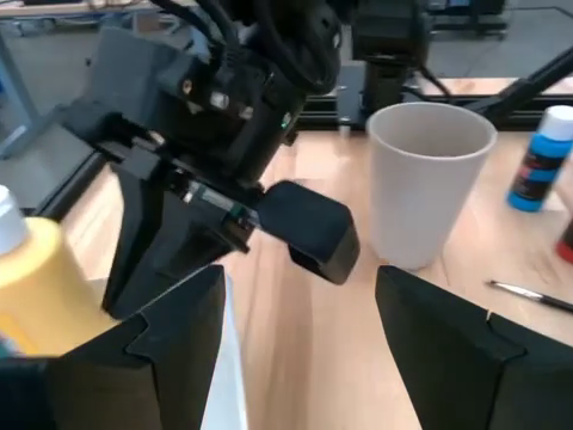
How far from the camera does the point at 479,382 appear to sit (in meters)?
0.07

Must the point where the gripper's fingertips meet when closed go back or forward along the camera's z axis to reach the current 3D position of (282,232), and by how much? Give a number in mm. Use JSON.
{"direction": "forward", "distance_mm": 46}

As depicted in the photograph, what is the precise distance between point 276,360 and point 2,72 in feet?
8.78

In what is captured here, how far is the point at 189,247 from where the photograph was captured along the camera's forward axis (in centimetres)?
18.4

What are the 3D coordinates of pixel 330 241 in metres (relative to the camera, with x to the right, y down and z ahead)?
(0.017, 0.010, 0.152)

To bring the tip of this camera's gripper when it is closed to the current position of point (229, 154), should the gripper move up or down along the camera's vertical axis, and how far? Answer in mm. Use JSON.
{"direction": "up", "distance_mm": 50}

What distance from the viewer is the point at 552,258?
345mm

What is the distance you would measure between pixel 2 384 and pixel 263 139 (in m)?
0.17

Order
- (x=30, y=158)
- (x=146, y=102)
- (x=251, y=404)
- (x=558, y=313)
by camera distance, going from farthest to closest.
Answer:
(x=30, y=158) > (x=558, y=313) > (x=251, y=404) > (x=146, y=102)

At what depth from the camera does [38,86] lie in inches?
112.06

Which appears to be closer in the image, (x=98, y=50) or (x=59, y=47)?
(x=98, y=50)

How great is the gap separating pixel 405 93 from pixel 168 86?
1.584ft

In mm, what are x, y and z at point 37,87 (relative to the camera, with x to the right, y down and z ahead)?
(-1903, -972, 2847)

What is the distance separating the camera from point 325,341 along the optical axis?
0.945ft

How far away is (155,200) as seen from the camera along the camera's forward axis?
0.628 feet

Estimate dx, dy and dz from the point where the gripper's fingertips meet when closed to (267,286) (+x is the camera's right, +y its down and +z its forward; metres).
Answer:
(-0.021, 0.041, 0.221)

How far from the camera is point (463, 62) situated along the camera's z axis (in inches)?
117.66

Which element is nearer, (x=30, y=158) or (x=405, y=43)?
(x=405, y=43)

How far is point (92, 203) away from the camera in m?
0.43

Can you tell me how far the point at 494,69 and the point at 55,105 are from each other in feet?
10.26

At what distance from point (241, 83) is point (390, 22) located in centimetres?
32.6

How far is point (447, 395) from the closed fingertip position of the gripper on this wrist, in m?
0.05

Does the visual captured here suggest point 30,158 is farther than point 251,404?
Yes

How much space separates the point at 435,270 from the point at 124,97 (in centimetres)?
28.6

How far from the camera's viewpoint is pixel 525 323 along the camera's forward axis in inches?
11.65

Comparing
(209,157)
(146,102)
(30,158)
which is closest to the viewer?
(146,102)

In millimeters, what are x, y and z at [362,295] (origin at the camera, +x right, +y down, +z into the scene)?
(62, 66, 320)
